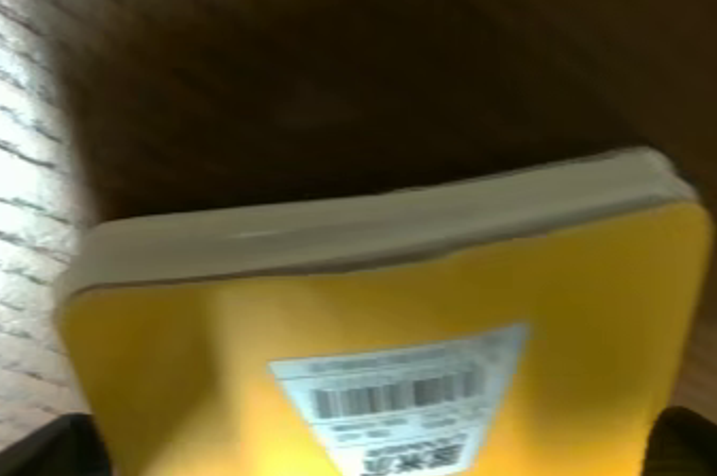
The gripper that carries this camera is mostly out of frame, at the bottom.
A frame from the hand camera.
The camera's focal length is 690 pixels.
Determine how far the end effector tips are from the barcode label seen at 398,362. (in inches) Answer in a sentence.

The separation between the fingertips and the barcode label seen at 398,362 measures 0.8 in.

